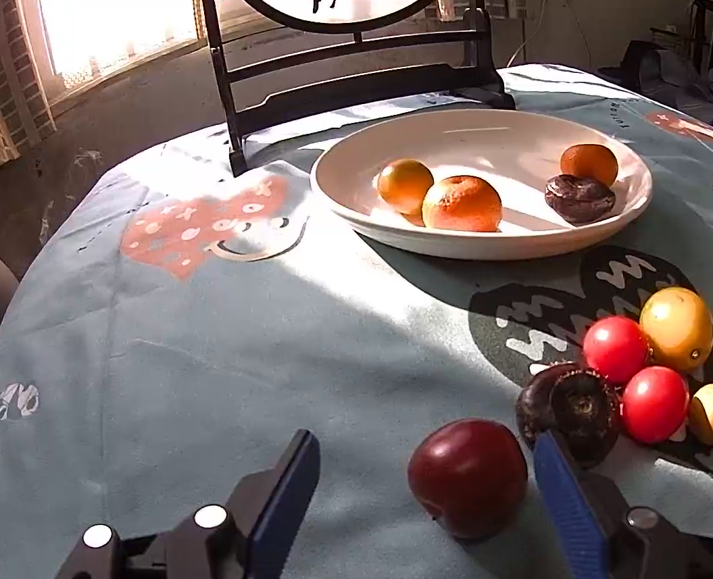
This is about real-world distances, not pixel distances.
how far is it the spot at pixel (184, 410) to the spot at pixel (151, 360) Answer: The distance is about 4.8 centimeters.
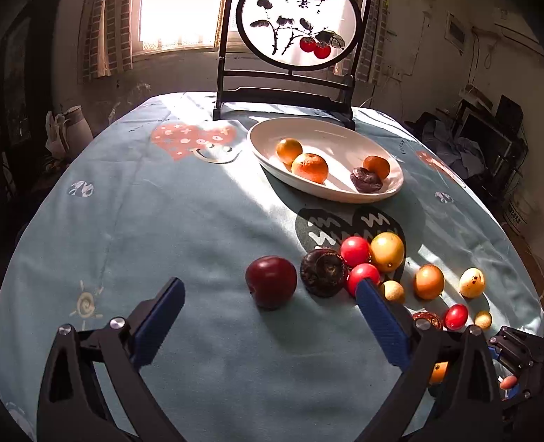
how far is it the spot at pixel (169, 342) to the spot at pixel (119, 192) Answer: The distance is about 19.5 centimeters.
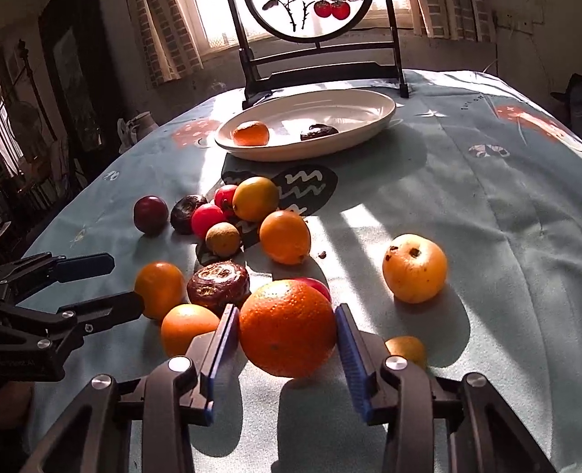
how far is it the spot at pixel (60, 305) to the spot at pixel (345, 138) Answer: The distance is about 35.3 centimeters.
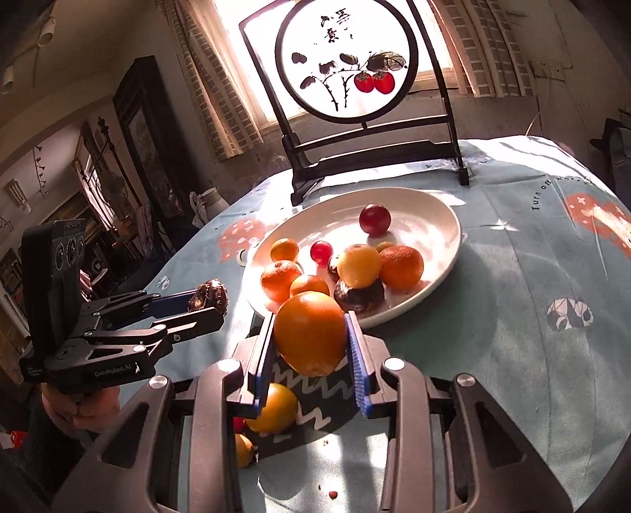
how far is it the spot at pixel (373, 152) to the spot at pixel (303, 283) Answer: The distance is about 35.6 centimeters.
